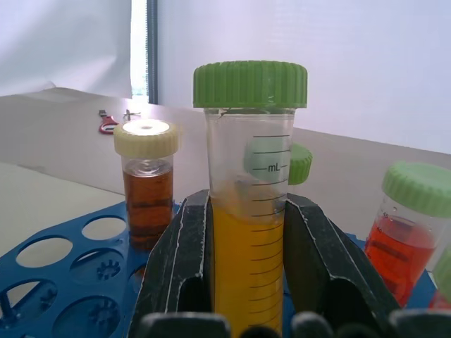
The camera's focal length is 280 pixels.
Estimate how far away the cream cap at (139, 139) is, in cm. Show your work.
Physical size: about 3.4 cm
Endpoints: (114, 139), (178, 139)
Size in pixels = 178 - 114 = 64 px
Distance = focal length * physical size / size in pixels = 280 * 3.4 / 64 = 14.9 cm
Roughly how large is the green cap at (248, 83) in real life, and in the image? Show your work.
Physical size: about 3.1 cm
Endpoints: (194, 83), (307, 84)
Size in pixels = sqrt((307 - 194)^2 + (84 - 83)^2) = 113 px
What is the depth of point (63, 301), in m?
0.133
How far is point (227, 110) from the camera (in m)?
0.073
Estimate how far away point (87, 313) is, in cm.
13.5
